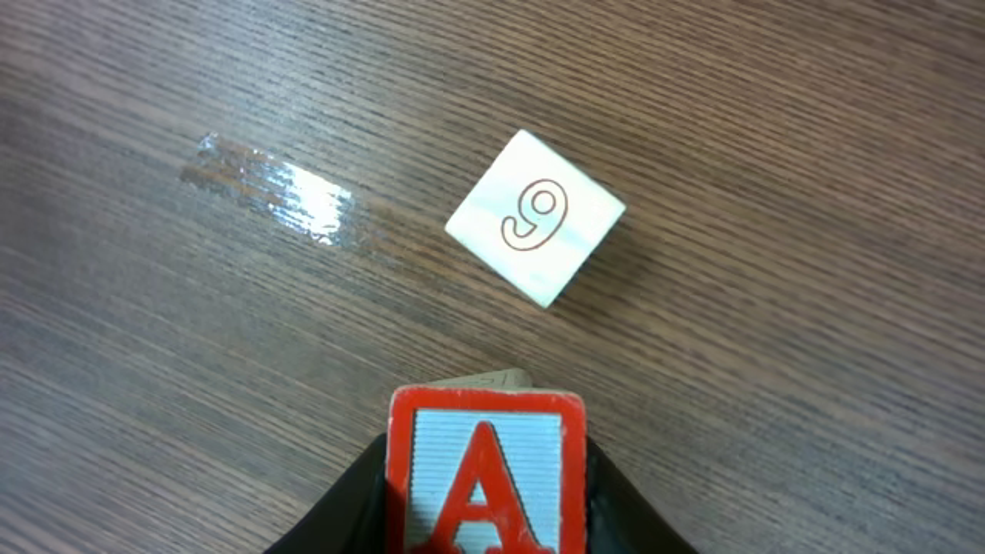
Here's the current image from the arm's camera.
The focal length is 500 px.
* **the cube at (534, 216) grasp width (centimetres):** 2.9
